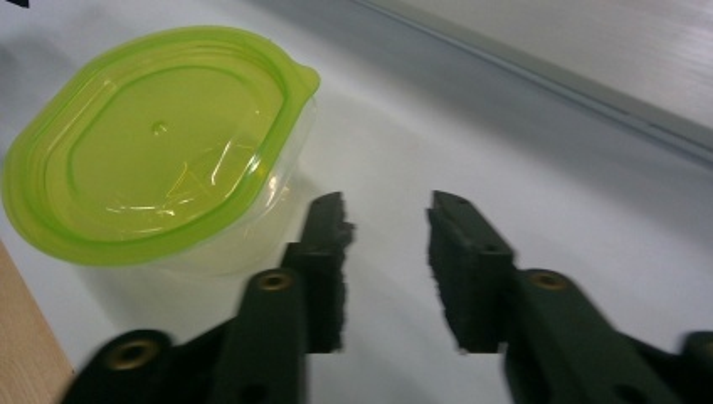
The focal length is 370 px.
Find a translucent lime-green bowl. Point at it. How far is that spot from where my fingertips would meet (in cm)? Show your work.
Where the fingertips would meet: at (384, 223), depth: about 11.2 cm
Translucent lime-green bowl: at (142, 159), depth: about 14.0 cm
Ahead = object depth - fingertip depth = 14.0 - 11.2 = 2.8 cm
Right of the fingertips: about -9.1 cm
Down from the fingertips: about -2.3 cm
Total distance = sqrt(ahead^2 + right^2 + down^2) = sqrt(2.8^2 + (-9.1)^2 + (-2.3)^2) = 9.8 cm
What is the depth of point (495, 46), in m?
0.195
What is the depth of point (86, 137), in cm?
14.4
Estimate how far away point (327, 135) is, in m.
0.197
